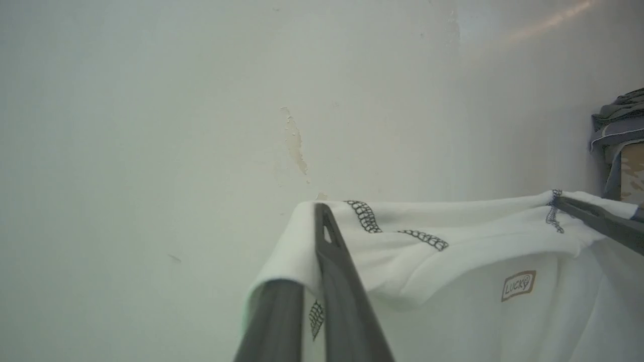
Query: Give me the depth of pixel (76, 314). (in millimetres) A rough figure will do.
Result: 220
Query: Compute the depth of pixel (300, 67) in camera coordinates. (in millimetres) A rough figure will do.
Result: 321
Query: Estimate the camera's range to pixel (185, 129). (in millimetres) A rough figure will do.
Result: 266
Query: Estimate how far from the lens pixel (74, 227) is. (in millimetres) A rough figure will do.
Result: 224
Query: Please determine whether pixel (377, 129) is closer to the camera than pixel (94, 244). (Y/N)
Result: N
Query: Pixel (389, 46) — depth? (in millimetres) A rough figure will do.
Result: 375
